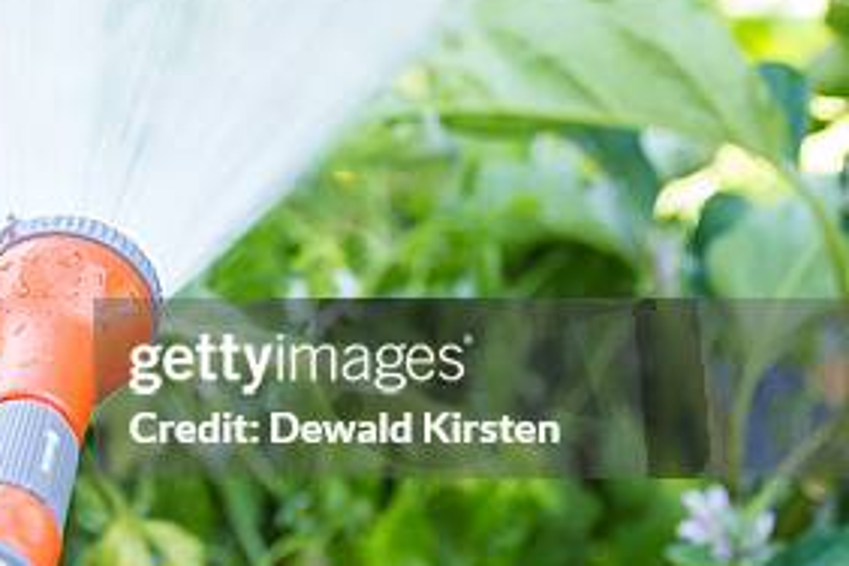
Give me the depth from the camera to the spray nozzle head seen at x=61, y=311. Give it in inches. 29.7 inches.
